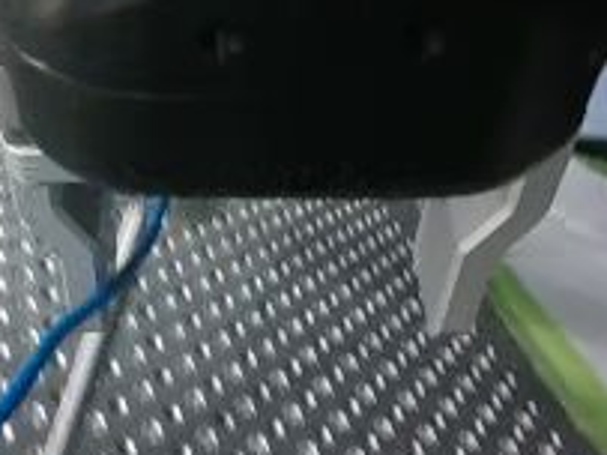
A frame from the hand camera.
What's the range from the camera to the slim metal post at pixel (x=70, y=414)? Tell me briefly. I'd estimate 22.9 centimetres.
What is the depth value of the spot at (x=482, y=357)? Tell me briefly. 44.7 centimetres from the camera.
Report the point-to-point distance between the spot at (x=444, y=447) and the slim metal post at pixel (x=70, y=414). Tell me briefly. ~18.1 centimetres
